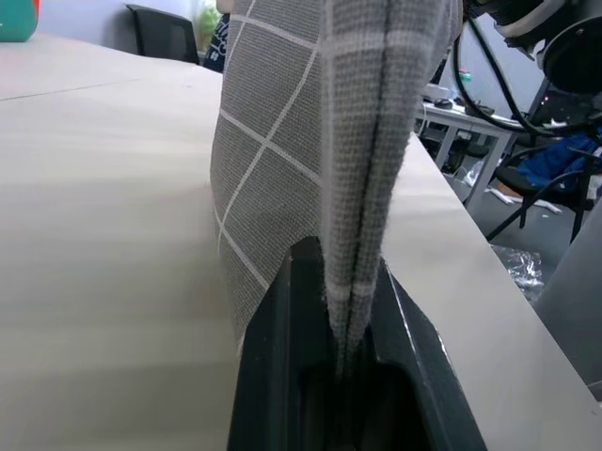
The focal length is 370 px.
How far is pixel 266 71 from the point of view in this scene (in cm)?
12.5

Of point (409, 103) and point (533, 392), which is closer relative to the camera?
point (409, 103)

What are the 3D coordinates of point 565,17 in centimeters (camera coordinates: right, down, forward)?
(18.8, -15.0, 26.1)

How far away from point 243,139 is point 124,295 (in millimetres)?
80

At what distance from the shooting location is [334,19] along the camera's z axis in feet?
0.20

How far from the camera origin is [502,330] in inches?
7.81

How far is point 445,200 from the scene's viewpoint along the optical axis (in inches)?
14.36

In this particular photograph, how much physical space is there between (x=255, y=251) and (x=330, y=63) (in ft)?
0.21

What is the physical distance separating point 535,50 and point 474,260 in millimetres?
170

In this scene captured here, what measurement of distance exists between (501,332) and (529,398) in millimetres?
43

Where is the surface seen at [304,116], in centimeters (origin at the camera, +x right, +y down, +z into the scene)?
(0.1, -3.2, 10.8)

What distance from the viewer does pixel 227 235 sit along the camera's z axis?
0.13 metres

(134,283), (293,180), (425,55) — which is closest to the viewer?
(425,55)

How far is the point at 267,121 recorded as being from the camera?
12.4 cm

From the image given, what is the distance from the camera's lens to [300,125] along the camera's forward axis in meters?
0.11

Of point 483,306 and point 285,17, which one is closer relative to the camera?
point 285,17

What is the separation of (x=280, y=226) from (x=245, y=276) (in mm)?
21

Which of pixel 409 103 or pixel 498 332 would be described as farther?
pixel 498 332

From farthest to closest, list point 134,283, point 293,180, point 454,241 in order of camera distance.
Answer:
point 454,241, point 134,283, point 293,180

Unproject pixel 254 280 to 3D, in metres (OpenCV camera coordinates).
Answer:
(-0.014, 0.016, 0.111)

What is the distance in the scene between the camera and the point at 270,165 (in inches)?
4.72

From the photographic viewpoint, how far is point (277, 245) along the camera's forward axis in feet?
0.35

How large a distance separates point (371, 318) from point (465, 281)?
19.8cm
